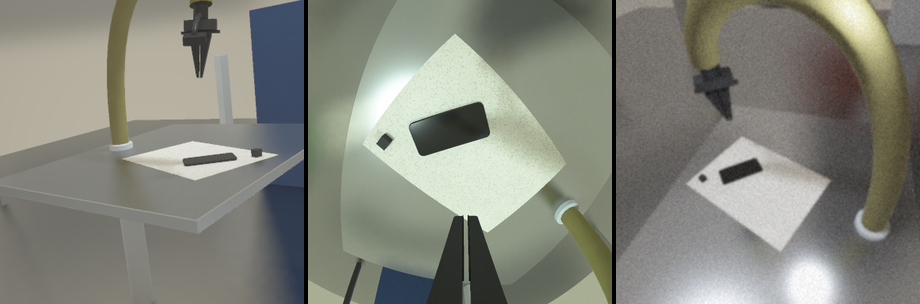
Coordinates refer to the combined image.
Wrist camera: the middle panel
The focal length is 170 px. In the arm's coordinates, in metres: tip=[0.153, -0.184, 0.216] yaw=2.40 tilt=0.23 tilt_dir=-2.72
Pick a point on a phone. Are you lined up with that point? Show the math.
Phone: at (450, 129)
Spot straight below the gripper: (453, 132)
Error right in the image ≈ -0.005 m
Error up in the image ≈ 0.008 m
Image right, in the arm's axes = (cos(yaw), sin(yaw)) = (cos(2.40), sin(2.40)) = (-0.737, 0.675)
Image up, in the arm's axes = (-sin(yaw), cos(yaw)) = (-0.675, -0.737)
Move = error right × image right + error up × image up = -0.005 × (-0.737, 0.675) + 0.008 × (-0.675, -0.737) = (-0.002, -0.009) m
New position = tip + move = (0.153, -0.184) + (-0.002, -0.009) = (0.151, -0.193) m
Length of the move = √((-0.002)² + (-0.009)²) = 0.009 m
Lined up (within 0.02 m)? 0.009 < 0.02, so yes
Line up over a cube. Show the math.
Cube: at (384, 141)
Spot straight below the gripper: (453, 132)
Error right in the image ≈ -0.136 m
Error up in the image ≈ -0.005 m
Image right, in the arm's axes = (cos(yaw), sin(yaw)) = (cos(2.40), sin(2.40)) = (-0.737, 0.675)
Image up, in the arm's axes = (-sin(yaw), cos(yaw)) = (-0.675, -0.737)
Move = error right × image right + error up × image up = -0.136 × (-0.737, 0.675) + (-0.005) × (-0.675, -0.737) = (0.104, -0.088) m
New position = tip + move = (0.153, -0.184) + (0.104, -0.088) = (0.257, -0.272) m
Length of the move = √(0.104² + (-0.088)²) = 0.136 m
Lined up before moving (within 0.02 m)? 0.136 ≥ 0.02, so no
